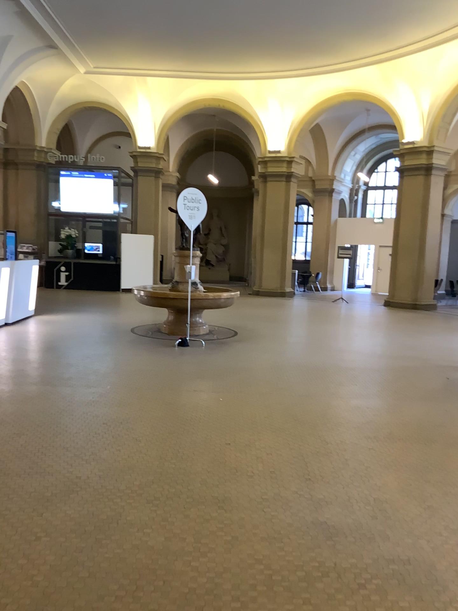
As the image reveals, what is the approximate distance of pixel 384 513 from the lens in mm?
3021

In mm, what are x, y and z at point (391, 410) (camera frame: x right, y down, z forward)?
(1568, 1073, 4863)

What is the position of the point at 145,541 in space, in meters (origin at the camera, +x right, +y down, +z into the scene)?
(-0.43, 1.26, 2.62)

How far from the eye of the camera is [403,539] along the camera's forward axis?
9.04ft

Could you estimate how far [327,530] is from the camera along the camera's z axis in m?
2.81

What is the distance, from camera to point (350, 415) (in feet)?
15.4

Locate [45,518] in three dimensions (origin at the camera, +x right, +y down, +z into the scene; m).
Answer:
(-1.01, 1.21, 2.80)

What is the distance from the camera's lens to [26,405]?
180 inches

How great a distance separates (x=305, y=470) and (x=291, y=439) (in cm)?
56

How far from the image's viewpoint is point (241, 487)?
3260mm

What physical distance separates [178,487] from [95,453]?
0.79 metres

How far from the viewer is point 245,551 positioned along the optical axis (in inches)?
101

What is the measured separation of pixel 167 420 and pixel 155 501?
1405 mm

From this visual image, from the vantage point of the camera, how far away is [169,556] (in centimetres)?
251

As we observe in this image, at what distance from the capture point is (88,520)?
9.16 ft
